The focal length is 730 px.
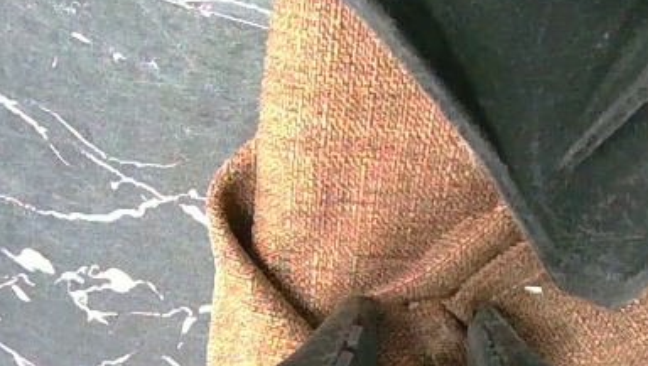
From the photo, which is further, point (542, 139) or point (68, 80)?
point (68, 80)

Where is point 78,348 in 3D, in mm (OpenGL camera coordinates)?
(-61, -42, -191)

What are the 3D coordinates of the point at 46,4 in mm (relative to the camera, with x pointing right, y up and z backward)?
(-56, 36, -160)

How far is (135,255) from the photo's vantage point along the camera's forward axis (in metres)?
0.18

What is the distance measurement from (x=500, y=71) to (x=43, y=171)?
0.400 feet

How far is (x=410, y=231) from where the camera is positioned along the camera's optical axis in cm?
14.0

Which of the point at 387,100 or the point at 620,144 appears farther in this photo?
the point at 387,100

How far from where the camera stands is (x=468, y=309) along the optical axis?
0.461 ft

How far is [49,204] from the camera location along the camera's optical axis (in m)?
0.18

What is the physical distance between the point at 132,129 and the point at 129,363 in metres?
0.06

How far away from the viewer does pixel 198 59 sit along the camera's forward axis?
0.15m

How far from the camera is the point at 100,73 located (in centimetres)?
16.2

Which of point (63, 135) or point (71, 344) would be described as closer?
point (63, 135)

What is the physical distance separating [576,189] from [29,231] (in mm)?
135

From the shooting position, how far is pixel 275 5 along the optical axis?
0.14 metres

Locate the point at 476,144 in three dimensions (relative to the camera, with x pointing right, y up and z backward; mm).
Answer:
(20, 5, -95)

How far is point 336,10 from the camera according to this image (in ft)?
0.42

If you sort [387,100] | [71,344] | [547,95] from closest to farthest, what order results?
[547,95] < [387,100] < [71,344]

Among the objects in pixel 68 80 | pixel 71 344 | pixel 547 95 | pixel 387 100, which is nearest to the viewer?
pixel 547 95

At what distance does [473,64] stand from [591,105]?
1.5cm

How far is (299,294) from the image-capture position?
151mm

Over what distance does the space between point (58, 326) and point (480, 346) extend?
0.383ft
